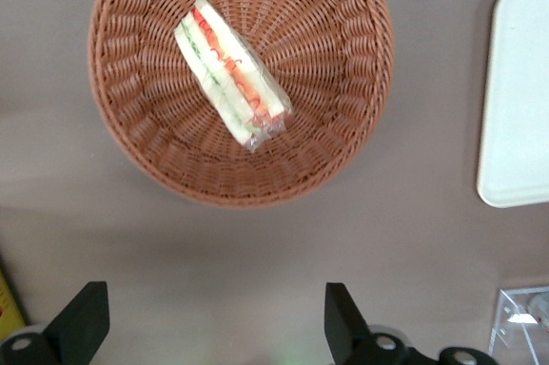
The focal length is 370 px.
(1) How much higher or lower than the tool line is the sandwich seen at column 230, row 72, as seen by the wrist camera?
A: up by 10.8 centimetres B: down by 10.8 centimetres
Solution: A: up by 10.8 centimetres
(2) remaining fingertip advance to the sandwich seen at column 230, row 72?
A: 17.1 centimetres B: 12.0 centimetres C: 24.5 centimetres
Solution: A: 17.1 centimetres
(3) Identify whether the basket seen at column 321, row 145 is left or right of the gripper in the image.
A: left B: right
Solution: B: right
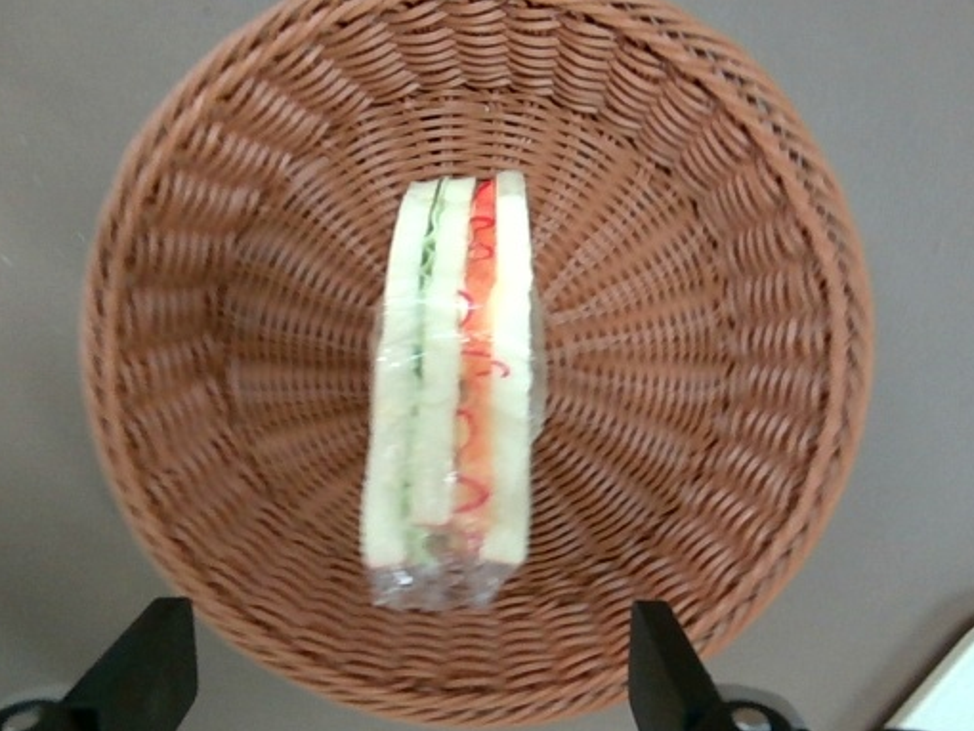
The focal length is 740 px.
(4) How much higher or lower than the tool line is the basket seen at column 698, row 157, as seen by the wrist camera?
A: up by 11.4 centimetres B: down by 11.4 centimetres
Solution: A: up by 11.4 centimetres
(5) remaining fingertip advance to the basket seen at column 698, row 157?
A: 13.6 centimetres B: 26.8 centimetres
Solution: A: 13.6 centimetres
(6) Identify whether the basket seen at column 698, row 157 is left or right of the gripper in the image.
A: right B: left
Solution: A: right
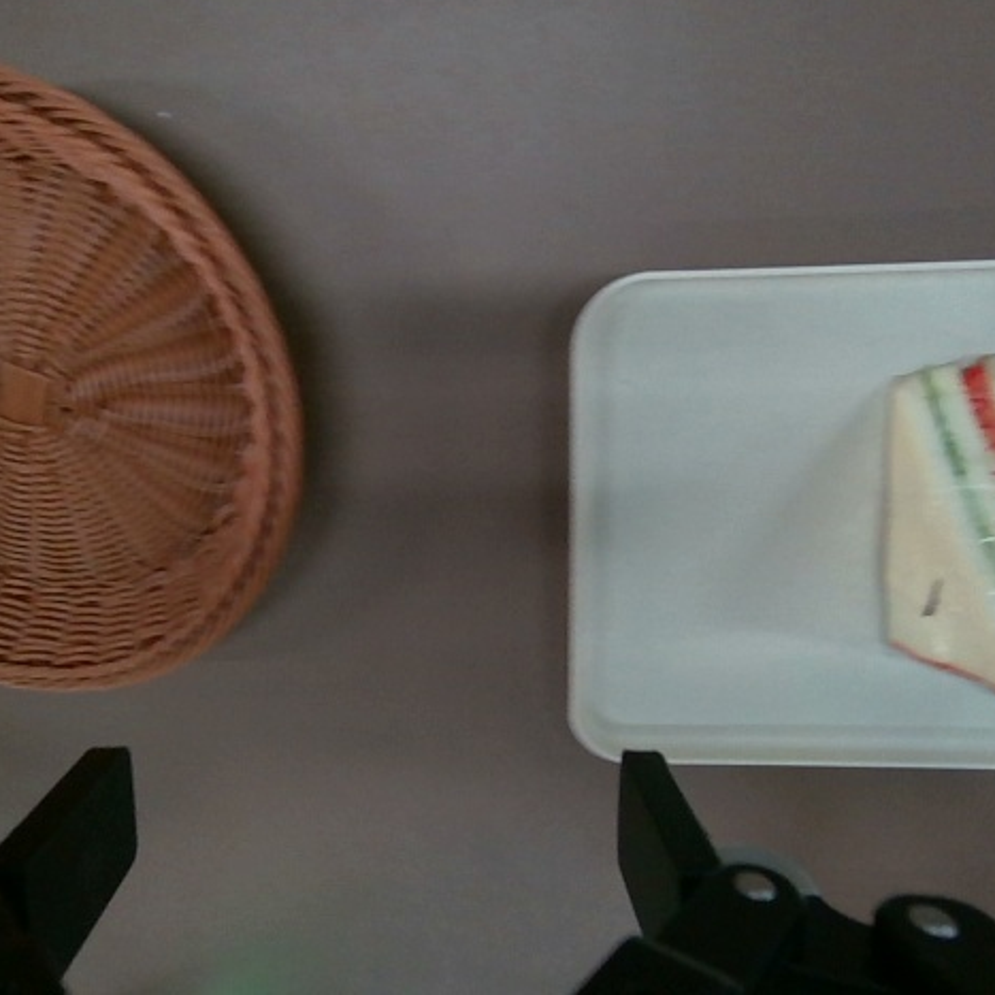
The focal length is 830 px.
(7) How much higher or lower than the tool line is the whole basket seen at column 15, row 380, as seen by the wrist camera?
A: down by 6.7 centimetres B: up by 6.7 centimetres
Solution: B: up by 6.7 centimetres
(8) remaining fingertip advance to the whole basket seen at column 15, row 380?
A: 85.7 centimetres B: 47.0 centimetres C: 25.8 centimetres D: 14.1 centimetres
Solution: C: 25.8 centimetres
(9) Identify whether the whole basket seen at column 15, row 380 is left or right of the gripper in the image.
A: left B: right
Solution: A: left
